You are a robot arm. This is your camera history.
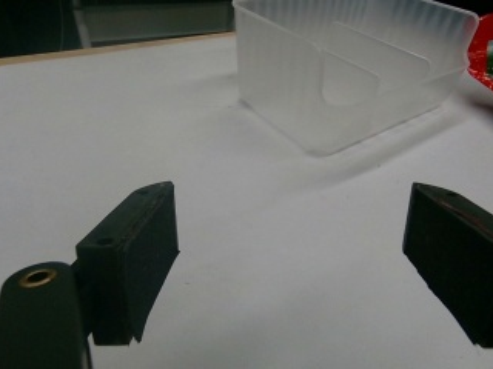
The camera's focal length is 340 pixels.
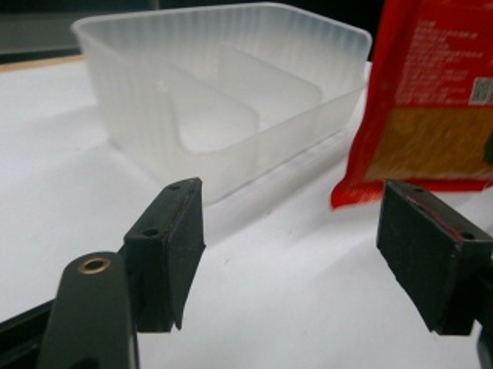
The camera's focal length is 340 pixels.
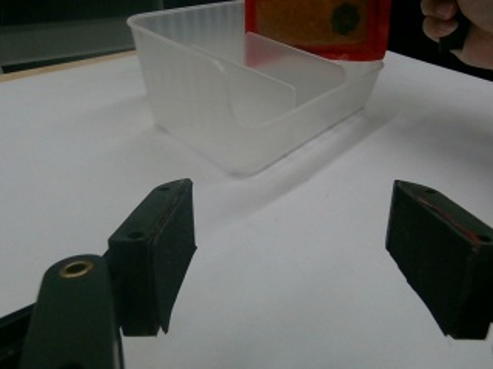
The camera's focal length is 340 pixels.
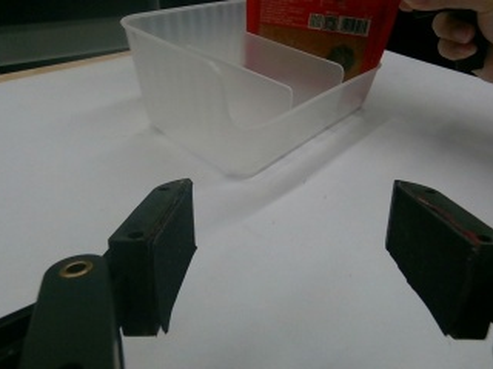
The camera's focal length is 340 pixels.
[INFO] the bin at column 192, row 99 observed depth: 23.7 cm
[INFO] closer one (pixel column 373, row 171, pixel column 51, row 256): pixel column 51, row 256
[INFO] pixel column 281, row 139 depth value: 26.8 cm
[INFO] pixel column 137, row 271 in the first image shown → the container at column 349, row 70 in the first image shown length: 26.6 cm
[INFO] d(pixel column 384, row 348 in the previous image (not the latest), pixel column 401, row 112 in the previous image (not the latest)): 29.2 cm
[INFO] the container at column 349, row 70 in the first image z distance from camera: 28.4 cm
